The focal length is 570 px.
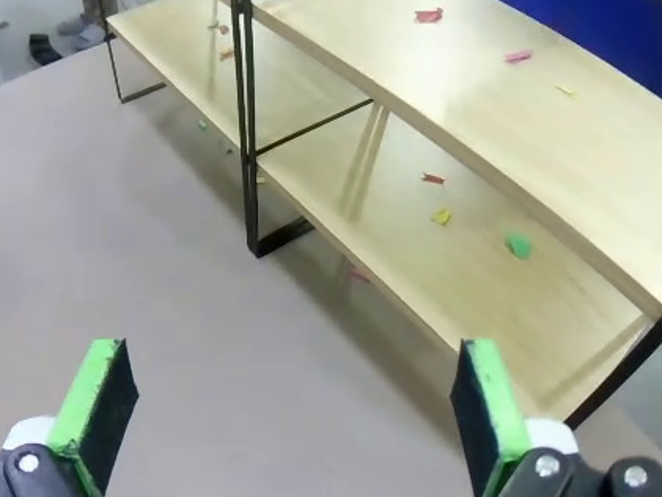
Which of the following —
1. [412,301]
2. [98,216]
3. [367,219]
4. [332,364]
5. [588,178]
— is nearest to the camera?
[588,178]

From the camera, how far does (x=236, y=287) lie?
676 mm

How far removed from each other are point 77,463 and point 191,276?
594 millimetres

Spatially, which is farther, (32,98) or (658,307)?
(32,98)

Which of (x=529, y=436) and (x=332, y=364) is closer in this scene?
(x=529, y=436)

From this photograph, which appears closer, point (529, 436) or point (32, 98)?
point (529, 436)

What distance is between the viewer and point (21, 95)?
2.945 feet

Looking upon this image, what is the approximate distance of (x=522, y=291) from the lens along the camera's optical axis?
1.625 ft

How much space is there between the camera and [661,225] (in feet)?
1.00

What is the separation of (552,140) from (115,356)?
1.013 ft

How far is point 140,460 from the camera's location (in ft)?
1.74

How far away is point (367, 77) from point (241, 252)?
37.8cm

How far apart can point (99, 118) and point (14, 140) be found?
150mm

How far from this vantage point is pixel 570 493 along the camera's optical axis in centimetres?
8.8

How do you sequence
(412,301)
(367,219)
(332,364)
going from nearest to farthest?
(412,301) < (367,219) < (332,364)

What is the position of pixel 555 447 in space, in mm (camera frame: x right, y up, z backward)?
(42, -37, -95)

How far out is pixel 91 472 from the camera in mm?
103

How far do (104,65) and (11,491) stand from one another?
1.02 meters

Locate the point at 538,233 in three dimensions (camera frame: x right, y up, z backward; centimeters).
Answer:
(20.7, 1.3, -54.1)

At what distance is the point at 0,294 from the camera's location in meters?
0.64

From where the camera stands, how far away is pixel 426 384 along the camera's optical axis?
611 mm

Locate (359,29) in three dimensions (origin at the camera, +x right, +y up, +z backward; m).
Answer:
(0.024, 0.170, -0.420)

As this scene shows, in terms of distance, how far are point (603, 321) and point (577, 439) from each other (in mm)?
180
